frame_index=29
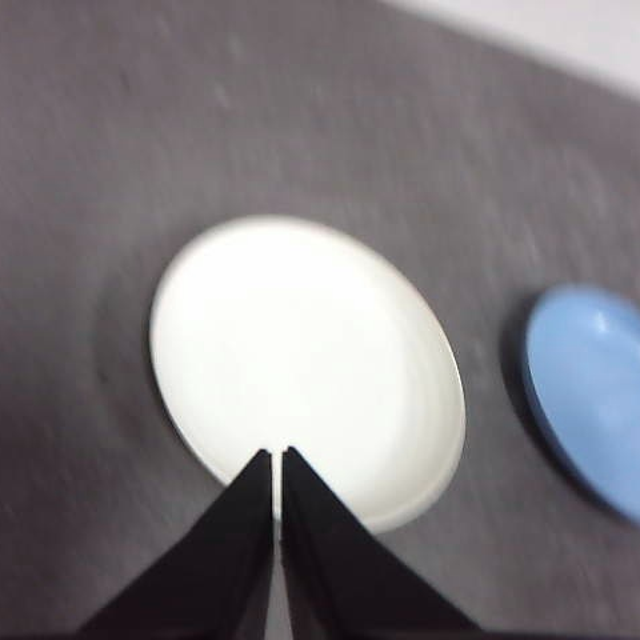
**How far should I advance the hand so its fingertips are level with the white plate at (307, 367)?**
24.0cm

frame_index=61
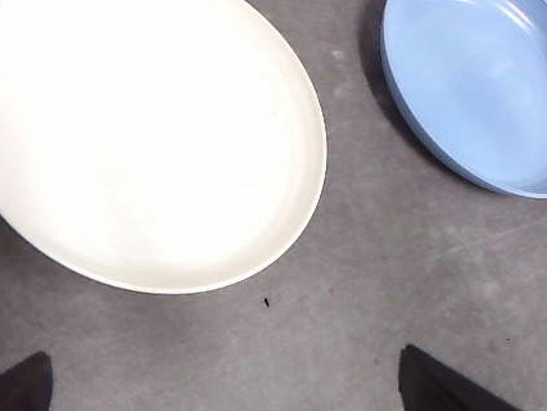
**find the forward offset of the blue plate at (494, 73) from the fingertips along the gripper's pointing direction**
36.5cm

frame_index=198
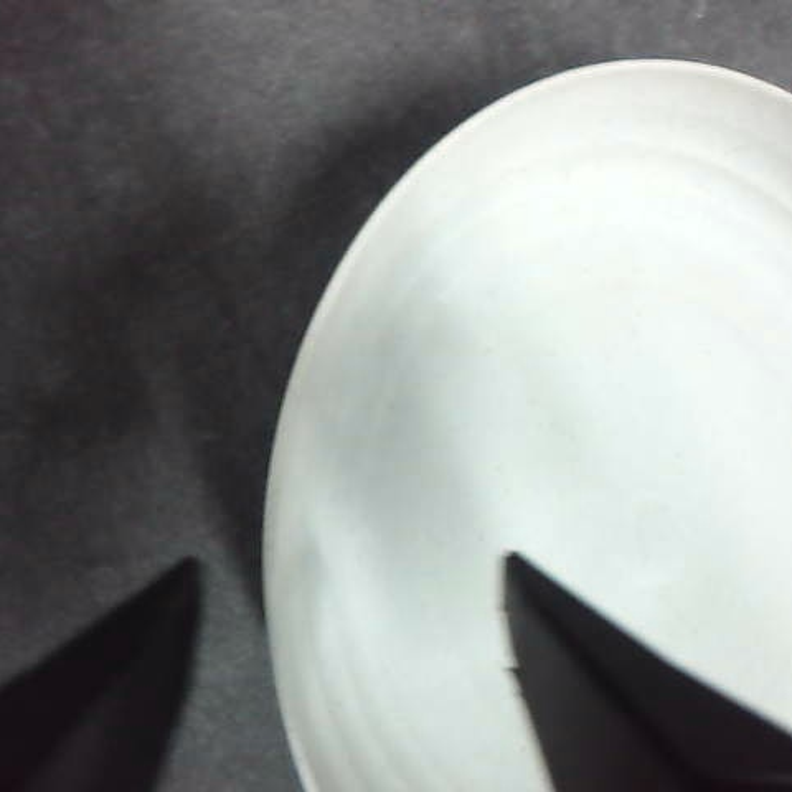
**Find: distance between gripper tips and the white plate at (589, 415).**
9.3cm

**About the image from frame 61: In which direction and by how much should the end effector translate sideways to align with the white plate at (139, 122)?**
Left 5.3cm

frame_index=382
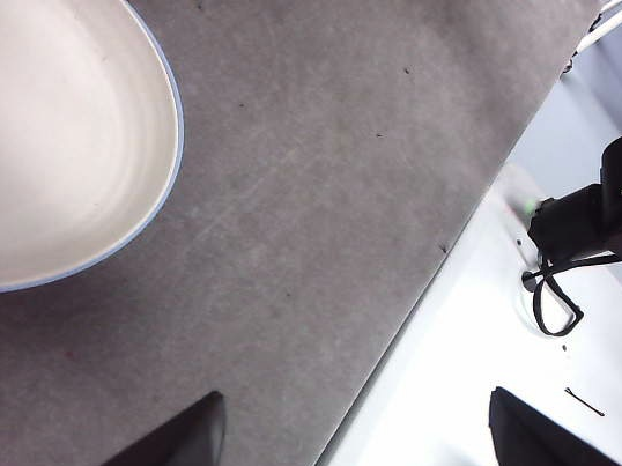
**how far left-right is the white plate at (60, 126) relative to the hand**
Left 15.6cm

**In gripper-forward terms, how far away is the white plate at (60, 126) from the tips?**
18.0cm

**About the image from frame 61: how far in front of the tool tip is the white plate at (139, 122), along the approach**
23.4cm

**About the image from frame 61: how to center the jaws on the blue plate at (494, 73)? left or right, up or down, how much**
Right 20.7cm, up 2.2cm

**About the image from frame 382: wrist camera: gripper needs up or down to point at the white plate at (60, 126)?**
Up

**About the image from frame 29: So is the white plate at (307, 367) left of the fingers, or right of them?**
Right

